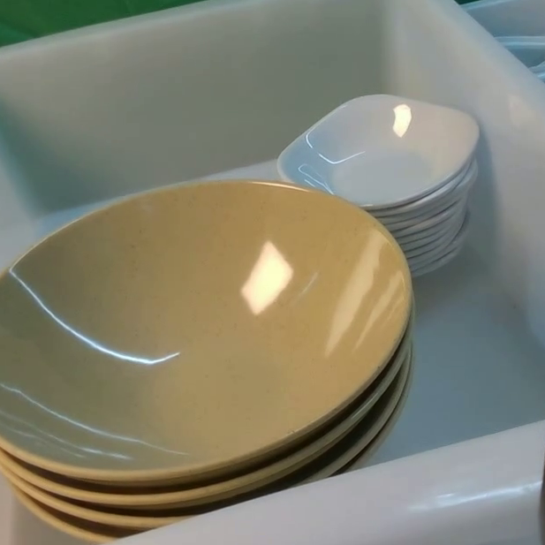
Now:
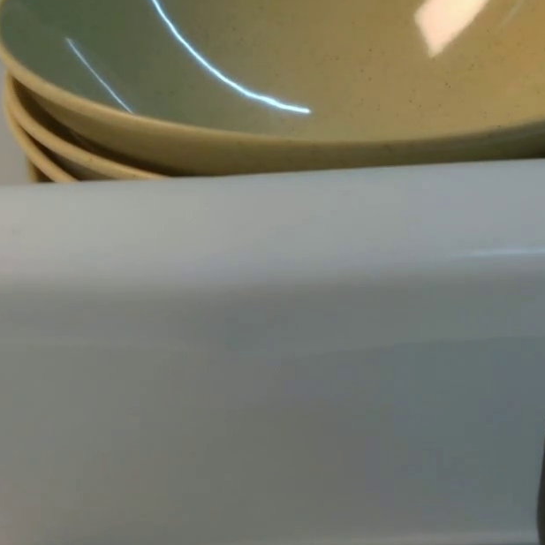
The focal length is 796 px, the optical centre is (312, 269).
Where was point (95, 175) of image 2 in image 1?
[51, 492]
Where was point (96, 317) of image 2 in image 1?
out of view
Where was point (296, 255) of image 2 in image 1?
out of view
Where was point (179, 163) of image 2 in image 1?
[106, 490]
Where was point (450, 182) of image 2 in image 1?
[256, 521]
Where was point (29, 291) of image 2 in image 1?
out of view
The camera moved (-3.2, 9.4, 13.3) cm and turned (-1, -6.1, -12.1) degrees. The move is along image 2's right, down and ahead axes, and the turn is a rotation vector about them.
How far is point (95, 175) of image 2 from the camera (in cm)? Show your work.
Same point in image 1: (51, 492)
Lens distortion: small
Without the rotation = (51, 492) rotated by (1, 6.1, 12.1) degrees = (105, 422)
Shift in y = 422 - 175 = 247 px
Pixels from centre = 422 - 269 = 153 px
Depth = (focal length * move down - pixels from centre * move ahead) / shift = (796 * 9.4 - 153 * 13.3) / 247 = (7482.4 - 2034.9) / 247 = 5447.5 / 247 = 22.1 cm
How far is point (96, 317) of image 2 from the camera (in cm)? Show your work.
Same point in image 1: out of view, so can't triangulate
Depth ~ 13.3 cm
